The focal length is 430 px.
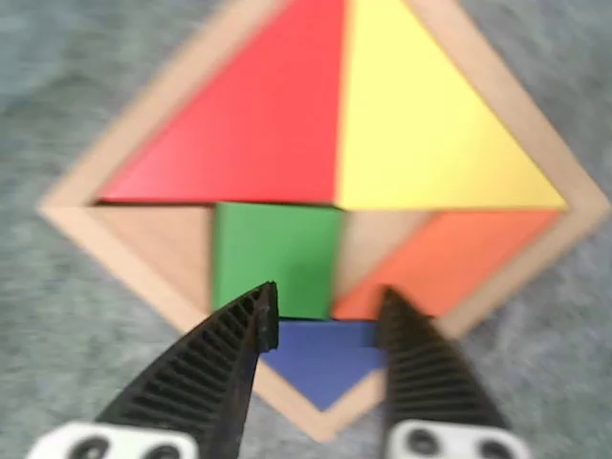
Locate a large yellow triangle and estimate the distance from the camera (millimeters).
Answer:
(421, 133), 135 millimeters

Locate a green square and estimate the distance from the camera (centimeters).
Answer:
(276, 258), 14.1 centimeters

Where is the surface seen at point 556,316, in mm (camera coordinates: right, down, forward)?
(91, 33, 156)

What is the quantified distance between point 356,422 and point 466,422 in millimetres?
94

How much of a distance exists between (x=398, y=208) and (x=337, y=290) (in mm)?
35

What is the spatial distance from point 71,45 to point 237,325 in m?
0.10

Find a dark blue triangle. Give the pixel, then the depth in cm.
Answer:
(321, 358), 15.2 cm

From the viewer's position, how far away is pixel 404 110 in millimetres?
133

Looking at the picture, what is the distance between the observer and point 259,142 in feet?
0.44

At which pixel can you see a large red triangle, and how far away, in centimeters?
(248, 114), 13.3 centimeters

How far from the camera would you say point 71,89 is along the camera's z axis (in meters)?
0.13

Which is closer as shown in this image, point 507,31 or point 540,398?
point 507,31

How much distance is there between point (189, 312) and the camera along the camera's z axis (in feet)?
0.48

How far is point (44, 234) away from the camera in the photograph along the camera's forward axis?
0.471 ft

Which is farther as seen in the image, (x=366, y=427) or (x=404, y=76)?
(x=366, y=427)

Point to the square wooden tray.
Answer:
[158, 245]

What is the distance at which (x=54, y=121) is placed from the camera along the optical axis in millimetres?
135

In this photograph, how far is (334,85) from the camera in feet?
0.43

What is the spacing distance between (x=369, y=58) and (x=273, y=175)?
0.148 ft

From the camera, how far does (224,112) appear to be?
13.3cm

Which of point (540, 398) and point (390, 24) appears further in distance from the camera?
point (540, 398)

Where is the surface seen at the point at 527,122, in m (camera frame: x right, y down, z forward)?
(0.069, -0.031, 0.134)
